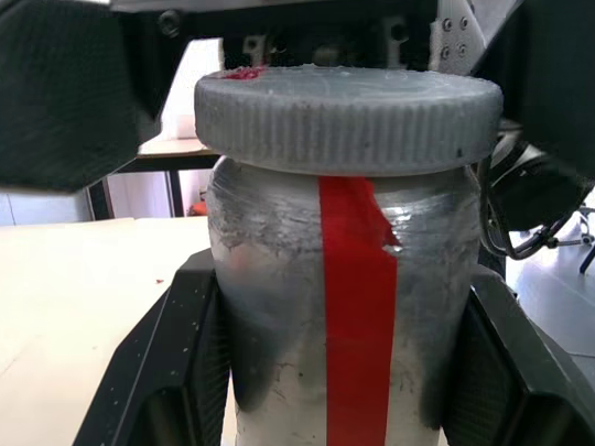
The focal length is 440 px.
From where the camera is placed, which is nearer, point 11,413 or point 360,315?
point 360,315

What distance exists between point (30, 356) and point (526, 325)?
384 mm

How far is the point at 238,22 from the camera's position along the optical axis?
0.10 metres

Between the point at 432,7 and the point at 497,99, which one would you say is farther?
the point at 432,7

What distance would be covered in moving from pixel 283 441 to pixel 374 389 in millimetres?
20

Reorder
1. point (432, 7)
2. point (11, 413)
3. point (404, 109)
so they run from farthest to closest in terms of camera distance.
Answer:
point (11, 413)
point (432, 7)
point (404, 109)

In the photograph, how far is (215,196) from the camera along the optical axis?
6.8cm

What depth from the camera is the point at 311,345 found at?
6.5 cm

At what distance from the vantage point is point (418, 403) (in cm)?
7.0

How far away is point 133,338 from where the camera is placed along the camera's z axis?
0.07 meters

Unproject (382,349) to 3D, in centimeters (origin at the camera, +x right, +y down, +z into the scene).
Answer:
(1.3, 1.9, 6.4)

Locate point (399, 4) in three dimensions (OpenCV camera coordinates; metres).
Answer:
(0.022, -0.046, 0.093)

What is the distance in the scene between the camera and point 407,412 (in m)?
0.07

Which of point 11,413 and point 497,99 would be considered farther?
point 11,413

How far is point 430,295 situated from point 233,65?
78 millimetres

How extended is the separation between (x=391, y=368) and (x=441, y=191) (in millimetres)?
28

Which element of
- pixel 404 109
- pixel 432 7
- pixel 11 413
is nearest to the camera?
pixel 404 109

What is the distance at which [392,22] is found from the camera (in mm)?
98

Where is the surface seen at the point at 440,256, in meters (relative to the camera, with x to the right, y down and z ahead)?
(0.020, 0.005, 0.061)

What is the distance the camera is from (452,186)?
0.06m

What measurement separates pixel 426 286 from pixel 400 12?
0.06 metres

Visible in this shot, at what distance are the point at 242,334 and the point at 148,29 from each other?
6.5 centimetres

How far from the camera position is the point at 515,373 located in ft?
0.19
